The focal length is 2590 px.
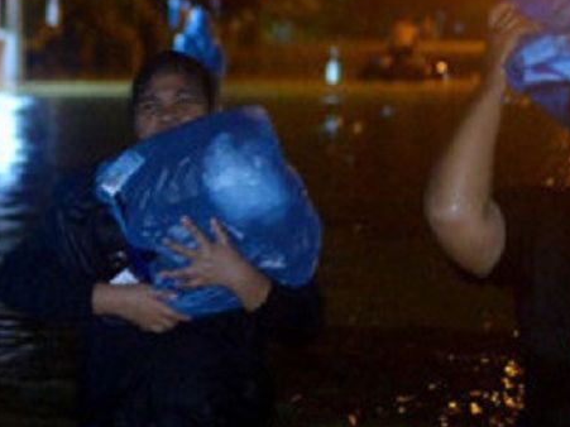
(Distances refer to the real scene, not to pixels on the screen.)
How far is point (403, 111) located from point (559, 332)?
1314 inches

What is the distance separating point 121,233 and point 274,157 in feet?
1.42

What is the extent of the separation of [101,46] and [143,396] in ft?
177

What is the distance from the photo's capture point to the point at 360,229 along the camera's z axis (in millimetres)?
18557

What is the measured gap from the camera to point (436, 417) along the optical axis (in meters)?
10.3

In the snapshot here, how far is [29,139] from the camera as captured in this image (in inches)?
1200

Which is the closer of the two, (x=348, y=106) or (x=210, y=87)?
(x=210, y=87)

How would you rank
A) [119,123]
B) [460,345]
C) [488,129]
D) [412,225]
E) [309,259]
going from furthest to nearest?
[119,123] → [412,225] → [460,345] → [309,259] → [488,129]

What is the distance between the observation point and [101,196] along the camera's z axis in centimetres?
608

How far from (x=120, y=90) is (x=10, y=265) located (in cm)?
4174

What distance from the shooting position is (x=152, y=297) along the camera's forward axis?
601cm

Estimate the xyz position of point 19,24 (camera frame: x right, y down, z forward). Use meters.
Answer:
(-5.32, -3.79, 51.84)

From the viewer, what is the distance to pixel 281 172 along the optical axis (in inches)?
234

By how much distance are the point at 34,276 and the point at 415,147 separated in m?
22.9

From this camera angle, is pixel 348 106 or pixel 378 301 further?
pixel 348 106

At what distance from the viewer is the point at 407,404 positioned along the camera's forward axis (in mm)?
10605

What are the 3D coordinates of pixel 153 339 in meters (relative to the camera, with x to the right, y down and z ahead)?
(-0.31, 0.30, 6.16)

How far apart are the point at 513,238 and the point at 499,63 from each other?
378 mm

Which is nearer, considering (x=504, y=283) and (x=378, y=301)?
(x=504, y=283)

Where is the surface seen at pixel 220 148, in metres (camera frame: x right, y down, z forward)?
(-0.15, -0.15, 5.86)

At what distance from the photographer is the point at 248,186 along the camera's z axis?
5.89 meters

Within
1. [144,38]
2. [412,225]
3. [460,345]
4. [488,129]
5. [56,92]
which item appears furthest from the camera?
[144,38]

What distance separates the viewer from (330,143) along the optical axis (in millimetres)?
29389
